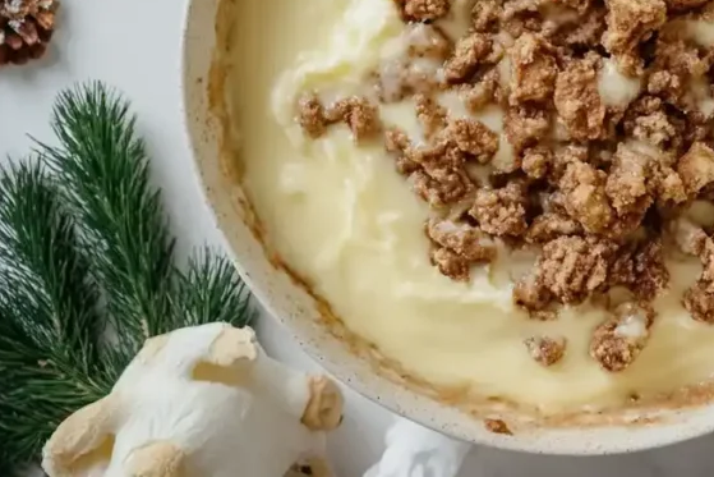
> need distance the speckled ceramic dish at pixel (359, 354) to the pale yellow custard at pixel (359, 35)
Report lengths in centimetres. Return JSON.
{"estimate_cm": 10.8}
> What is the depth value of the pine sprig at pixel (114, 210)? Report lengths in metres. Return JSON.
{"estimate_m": 0.725}
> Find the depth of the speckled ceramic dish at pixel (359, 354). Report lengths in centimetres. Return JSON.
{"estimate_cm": 66.6}
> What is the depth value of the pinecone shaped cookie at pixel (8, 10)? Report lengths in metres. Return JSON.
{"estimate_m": 0.740}
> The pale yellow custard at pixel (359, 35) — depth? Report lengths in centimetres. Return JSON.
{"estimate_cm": 67.2}
